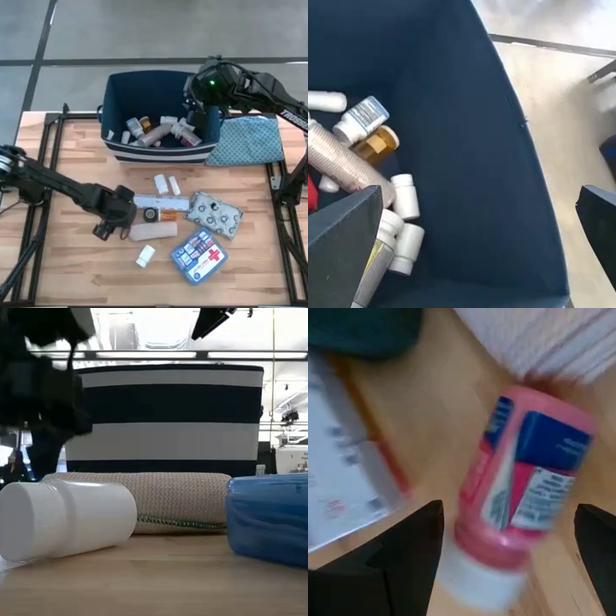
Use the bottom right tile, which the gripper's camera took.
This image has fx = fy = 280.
**Question:** Check: the white cap seen at (482, 580) lies to the left of the end effector? (Y/N)
**Answer:** Y

**Question:** My hand camera: how far up or down to the white cap seen at (482, 580) from my aim, in inches?
**Answer:** 0.8 inches down

